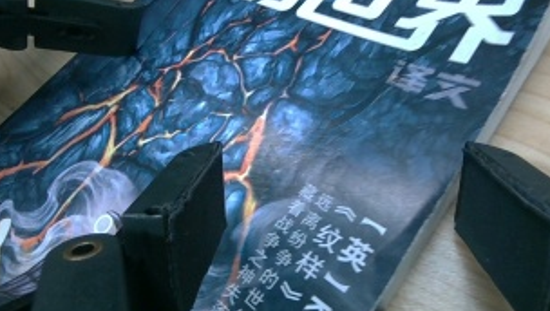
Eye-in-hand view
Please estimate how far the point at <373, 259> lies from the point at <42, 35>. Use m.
about 0.15 meters
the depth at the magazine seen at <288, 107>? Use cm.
about 14 centimeters
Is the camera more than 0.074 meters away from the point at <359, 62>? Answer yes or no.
yes
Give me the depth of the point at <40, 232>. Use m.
about 0.15 meters
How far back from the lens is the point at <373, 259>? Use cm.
about 10 centimeters
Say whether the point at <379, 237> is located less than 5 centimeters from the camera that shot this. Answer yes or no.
no
